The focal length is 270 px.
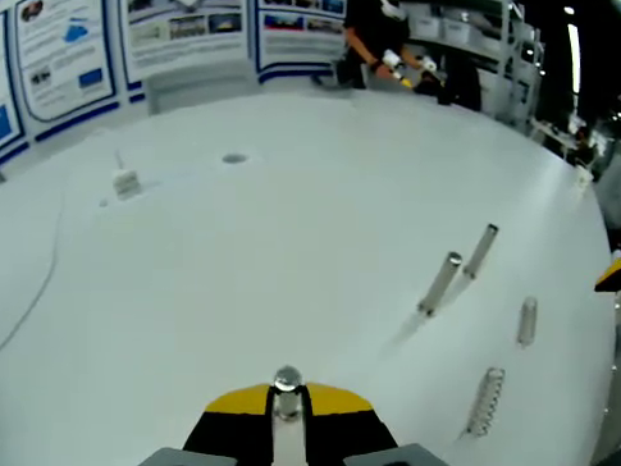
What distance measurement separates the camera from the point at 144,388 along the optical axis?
13.0cm

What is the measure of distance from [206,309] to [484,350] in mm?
221

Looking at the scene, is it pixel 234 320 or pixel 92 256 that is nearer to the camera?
pixel 234 320

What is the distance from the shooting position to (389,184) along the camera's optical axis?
361 millimetres

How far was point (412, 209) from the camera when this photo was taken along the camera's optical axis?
316mm

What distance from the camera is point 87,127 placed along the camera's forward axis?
130.9 cm

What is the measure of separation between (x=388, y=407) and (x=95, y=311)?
23.7cm

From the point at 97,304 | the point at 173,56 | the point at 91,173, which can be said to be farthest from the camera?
the point at 173,56

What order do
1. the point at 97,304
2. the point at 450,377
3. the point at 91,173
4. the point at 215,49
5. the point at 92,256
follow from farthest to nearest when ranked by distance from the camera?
the point at 215,49, the point at 91,173, the point at 92,256, the point at 97,304, the point at 450,377

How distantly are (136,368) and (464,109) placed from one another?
1712 mm

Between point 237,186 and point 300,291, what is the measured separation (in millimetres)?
185

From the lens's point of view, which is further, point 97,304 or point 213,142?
point 213,142

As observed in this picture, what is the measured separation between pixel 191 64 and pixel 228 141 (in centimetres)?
165.7

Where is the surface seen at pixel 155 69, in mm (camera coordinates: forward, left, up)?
(1417, 1022, 1176)

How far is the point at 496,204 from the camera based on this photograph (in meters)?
0.360

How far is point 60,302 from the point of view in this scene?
0.168 meters

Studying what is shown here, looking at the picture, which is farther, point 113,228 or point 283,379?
point 113,228

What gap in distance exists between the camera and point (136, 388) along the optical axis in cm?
12.8

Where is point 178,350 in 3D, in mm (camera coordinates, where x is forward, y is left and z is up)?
(157, 89, -79)

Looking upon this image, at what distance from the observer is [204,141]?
0.479 metres

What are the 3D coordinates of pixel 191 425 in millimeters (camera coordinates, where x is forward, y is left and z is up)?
(118, 67, -112)

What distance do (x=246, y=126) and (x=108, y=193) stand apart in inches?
13.18

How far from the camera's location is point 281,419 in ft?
0.423
